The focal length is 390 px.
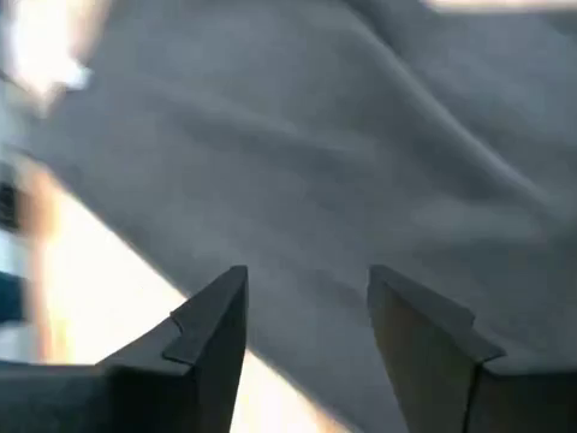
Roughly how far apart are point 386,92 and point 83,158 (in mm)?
358

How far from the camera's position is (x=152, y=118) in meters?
0.443

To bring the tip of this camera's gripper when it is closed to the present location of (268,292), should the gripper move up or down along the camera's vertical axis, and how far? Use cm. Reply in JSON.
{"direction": "down", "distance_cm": 4.8}

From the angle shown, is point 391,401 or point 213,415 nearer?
point 213,415

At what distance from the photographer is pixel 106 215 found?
1.409 ft

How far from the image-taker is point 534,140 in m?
0.307

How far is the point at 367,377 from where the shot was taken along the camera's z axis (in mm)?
300

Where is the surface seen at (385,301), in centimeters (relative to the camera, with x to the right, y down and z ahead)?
(2.3, 2.0, 9.3)

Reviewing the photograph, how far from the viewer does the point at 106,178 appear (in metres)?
0.444

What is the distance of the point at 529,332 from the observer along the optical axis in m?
0.269

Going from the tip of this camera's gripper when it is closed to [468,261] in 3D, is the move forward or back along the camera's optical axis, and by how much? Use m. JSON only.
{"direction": "forward", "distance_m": 0.189}

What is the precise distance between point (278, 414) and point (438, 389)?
27.8 cm

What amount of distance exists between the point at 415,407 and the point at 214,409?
4.2 centimetres

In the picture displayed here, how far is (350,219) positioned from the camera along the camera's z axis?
0.337m

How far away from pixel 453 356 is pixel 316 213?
283 mm

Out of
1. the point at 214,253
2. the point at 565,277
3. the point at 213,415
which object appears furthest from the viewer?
the point at 214,253

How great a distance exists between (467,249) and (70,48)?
561 mm

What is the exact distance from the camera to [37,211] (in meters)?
0.468

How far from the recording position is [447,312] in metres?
0.077

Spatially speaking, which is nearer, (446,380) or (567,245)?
(446,380)

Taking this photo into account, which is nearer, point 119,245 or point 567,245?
point 567,245

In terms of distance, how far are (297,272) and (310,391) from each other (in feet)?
0.315

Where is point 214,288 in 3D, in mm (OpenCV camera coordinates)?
(-17, 16, 86)

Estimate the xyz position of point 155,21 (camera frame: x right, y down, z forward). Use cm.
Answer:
(-16.5, -24.3, 47.7)

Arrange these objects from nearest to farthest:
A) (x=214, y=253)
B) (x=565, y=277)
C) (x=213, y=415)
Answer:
1. (x=213, y=415)
2. (x=565, y=277)
3. (x=214, y=253)

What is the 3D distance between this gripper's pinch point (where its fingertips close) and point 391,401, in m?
0.226

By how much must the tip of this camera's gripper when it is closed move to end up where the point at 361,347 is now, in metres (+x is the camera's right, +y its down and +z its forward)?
(0.050, 0.084, 0.198)
